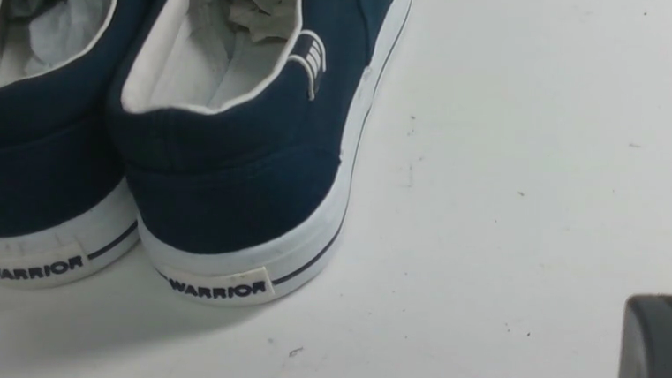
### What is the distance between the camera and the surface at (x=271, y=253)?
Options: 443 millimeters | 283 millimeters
283 millimeters

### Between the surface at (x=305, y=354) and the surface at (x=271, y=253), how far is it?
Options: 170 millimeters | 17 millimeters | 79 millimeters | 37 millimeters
37 millimeters

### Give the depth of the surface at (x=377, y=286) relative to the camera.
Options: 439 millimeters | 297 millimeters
297 millimeters

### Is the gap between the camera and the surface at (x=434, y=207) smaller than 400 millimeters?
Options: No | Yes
Yes

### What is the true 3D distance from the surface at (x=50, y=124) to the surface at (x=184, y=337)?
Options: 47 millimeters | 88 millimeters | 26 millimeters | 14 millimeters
88 millimeters

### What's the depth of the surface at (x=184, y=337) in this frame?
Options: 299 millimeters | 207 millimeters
299 millimeters

